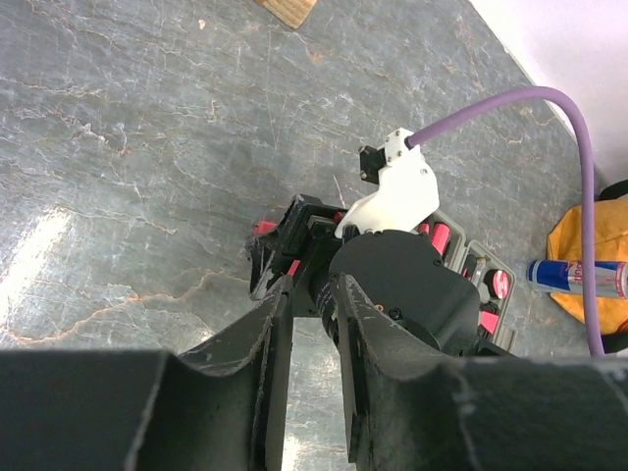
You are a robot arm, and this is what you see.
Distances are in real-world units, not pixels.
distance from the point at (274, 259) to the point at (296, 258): 17 mm
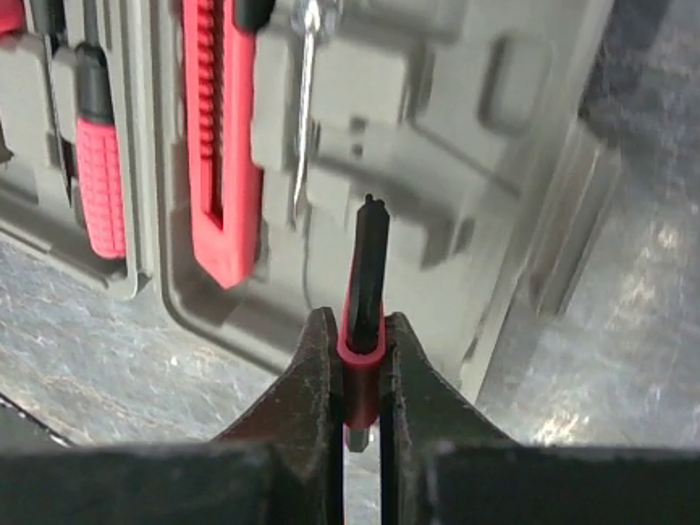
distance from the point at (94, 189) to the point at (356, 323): 145 mm
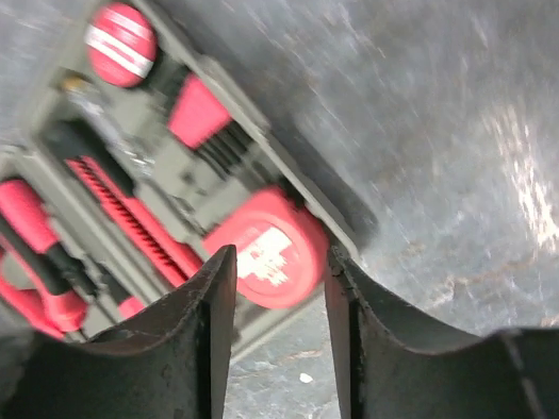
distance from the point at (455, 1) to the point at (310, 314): 179 mm
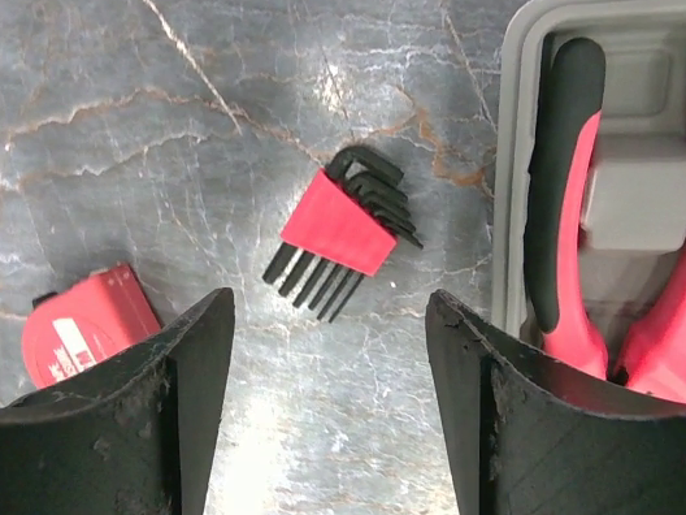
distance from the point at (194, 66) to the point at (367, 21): 62 mm
